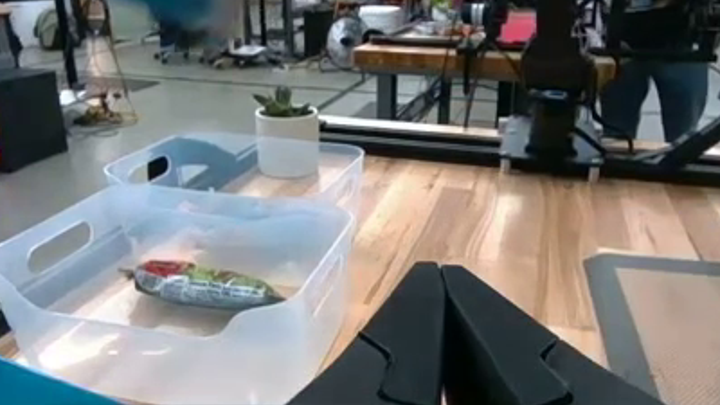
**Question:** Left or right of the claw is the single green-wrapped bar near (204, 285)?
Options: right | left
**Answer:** left

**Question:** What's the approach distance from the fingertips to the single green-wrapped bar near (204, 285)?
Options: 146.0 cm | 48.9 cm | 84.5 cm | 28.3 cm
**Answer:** 28.3 cm

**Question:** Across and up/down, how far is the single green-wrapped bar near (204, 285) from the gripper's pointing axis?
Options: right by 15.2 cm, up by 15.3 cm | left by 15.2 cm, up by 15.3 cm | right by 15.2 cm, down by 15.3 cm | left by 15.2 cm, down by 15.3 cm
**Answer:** left by 15.2 cm, down by 15.3 cm

